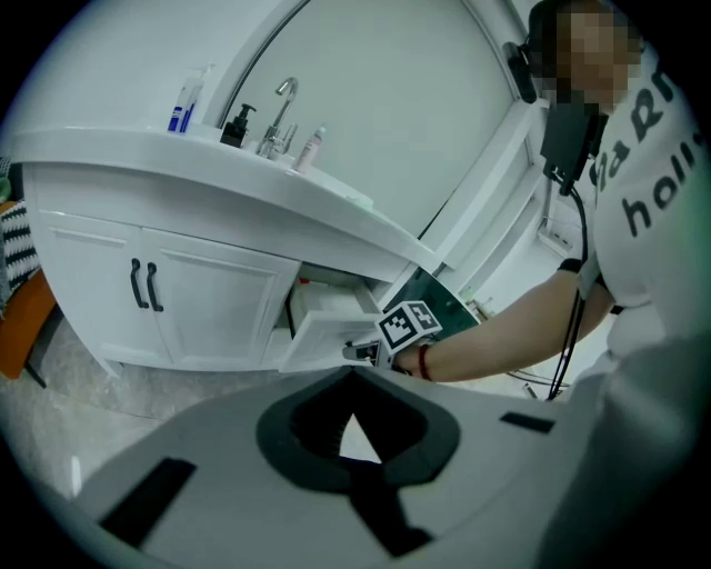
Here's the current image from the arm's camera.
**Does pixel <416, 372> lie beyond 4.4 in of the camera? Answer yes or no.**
yes

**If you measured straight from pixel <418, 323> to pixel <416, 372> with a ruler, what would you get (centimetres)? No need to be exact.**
~8 cm

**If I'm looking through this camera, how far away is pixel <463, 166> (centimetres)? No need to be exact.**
Maybe 106 cm.

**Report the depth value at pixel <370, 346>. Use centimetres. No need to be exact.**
Approximately 30 cm.

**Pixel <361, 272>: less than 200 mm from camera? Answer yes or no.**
no

